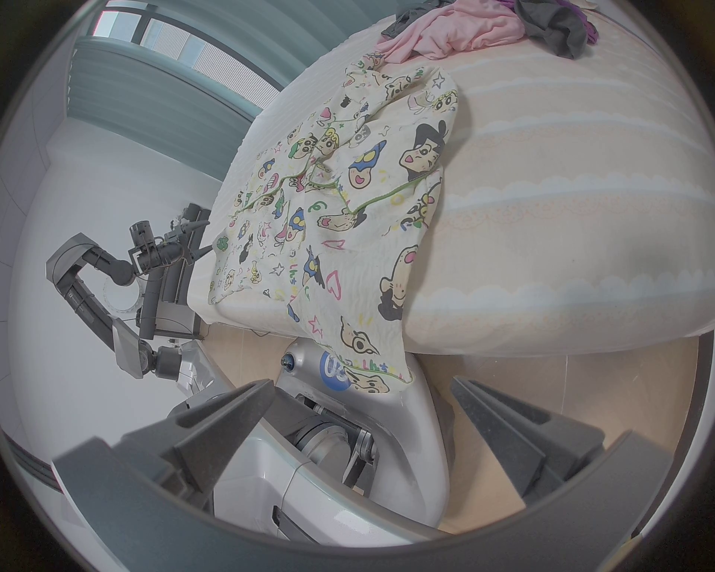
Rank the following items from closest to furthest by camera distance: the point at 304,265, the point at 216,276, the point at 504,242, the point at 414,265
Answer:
the point at 504,242 → the point at 414,265 → the point at 304,265 → the point at 216,276

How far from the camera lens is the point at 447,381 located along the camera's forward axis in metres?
0.460

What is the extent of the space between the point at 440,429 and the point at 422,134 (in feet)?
1.408

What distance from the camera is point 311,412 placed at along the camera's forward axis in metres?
0.300

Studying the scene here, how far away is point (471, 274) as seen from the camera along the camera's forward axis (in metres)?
0.121

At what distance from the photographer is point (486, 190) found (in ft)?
0.398

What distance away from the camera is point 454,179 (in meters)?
0.139

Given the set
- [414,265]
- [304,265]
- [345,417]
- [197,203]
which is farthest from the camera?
[197,203]

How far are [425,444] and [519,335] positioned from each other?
0.297 metres

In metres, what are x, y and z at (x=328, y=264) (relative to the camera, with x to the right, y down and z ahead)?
(-0.024, -0.018, 0.162)

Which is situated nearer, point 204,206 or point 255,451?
point 255,451

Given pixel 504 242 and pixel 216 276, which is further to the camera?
pixel 216 276

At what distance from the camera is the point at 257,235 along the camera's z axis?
33.1 cm

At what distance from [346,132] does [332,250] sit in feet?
0.662

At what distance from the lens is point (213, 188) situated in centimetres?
189.0

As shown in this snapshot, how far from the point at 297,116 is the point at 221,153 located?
1964mm

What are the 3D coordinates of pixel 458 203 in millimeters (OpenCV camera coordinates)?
(80, -65, 134)

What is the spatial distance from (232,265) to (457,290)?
430 mm

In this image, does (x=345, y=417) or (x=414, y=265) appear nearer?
(x=414, y=265)

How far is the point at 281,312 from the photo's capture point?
24.3cm

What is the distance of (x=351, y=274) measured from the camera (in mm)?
149

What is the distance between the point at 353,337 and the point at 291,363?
0.347 m

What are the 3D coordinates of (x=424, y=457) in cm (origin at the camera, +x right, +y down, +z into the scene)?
(12.1, 30.5, 26.2)
